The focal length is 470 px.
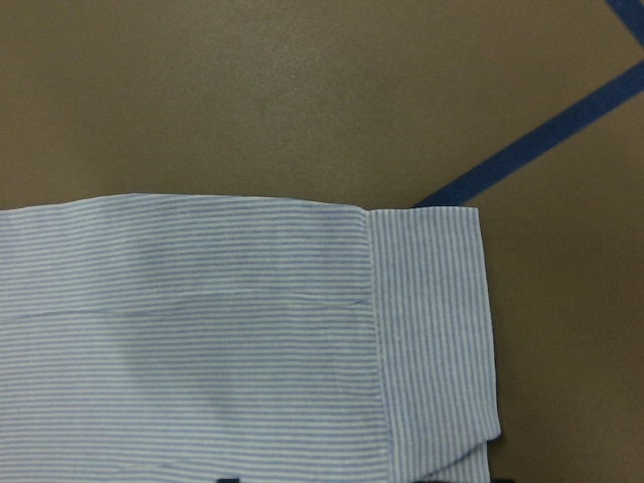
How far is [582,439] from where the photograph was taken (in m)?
0.171

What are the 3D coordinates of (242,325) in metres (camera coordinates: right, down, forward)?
(-0.033, 0.035, 0.191)

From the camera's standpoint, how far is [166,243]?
199mm

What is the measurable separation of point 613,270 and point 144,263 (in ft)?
0.613

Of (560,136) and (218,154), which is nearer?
(560,136)

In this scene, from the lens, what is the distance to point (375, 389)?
0.179 meters

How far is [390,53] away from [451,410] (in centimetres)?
14.5

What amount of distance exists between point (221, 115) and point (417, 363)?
13.4 centimetres

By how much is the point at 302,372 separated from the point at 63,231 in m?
0.126

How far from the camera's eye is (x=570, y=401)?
17.3 cm

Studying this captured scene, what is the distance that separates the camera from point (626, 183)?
17.6 centimetres

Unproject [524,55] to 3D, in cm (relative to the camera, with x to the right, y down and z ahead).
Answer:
(8.1, -7.4, 18.6)

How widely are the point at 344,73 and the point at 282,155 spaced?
0.044 metres

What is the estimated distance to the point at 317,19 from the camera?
0.203 m

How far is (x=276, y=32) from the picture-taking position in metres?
0.206

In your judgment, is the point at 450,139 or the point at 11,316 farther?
the point at 11,316

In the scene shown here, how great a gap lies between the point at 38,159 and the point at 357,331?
172 millimetres

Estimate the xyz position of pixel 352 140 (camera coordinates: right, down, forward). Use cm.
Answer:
(1.2, -4.2, 19.6)

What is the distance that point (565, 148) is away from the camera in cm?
18.1

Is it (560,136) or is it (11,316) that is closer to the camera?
(560,136)

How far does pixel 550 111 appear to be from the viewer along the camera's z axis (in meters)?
0.183
